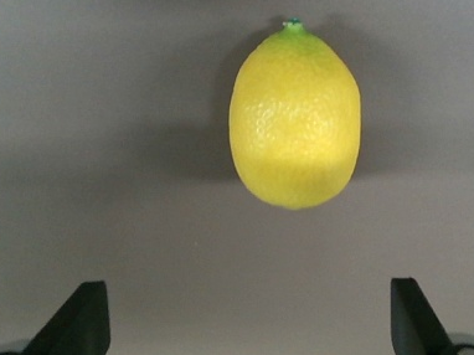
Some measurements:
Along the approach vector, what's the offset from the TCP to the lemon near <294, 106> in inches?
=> 1.9 in
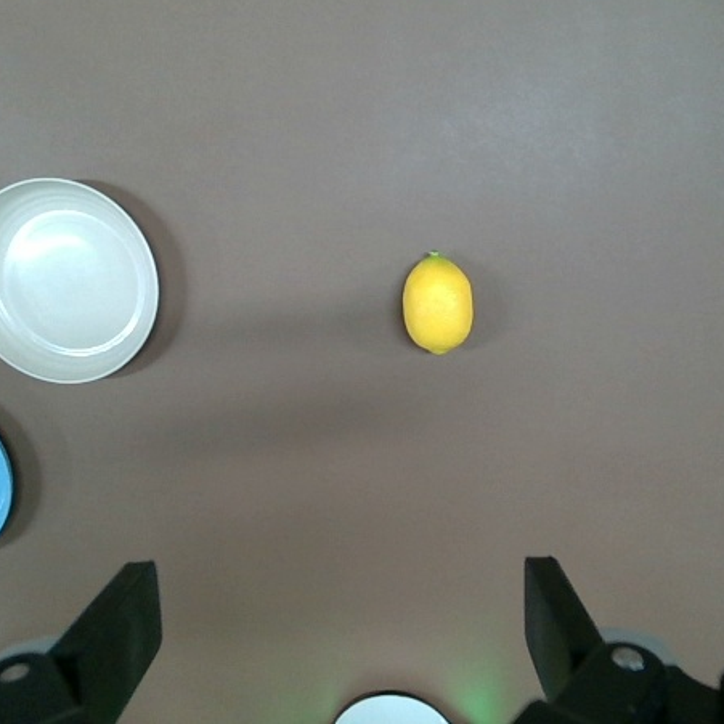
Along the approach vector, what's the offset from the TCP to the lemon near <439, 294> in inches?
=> 15.3 in
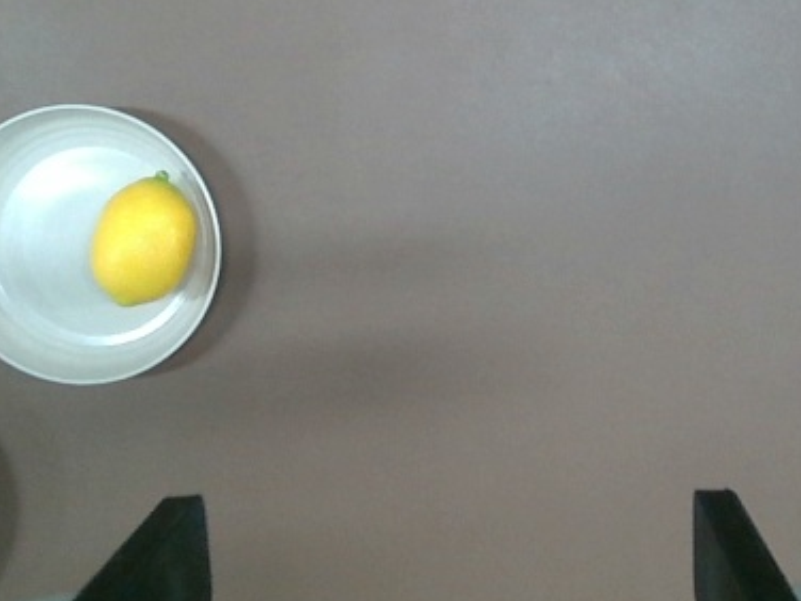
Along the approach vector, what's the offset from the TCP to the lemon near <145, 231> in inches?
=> 15.0 in
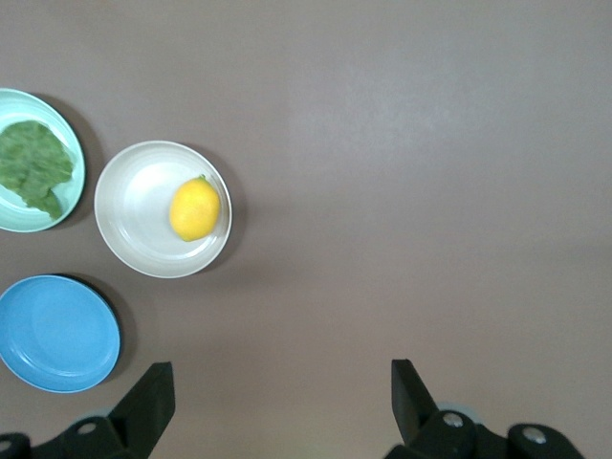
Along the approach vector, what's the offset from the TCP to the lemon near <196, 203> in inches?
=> 13.1 in
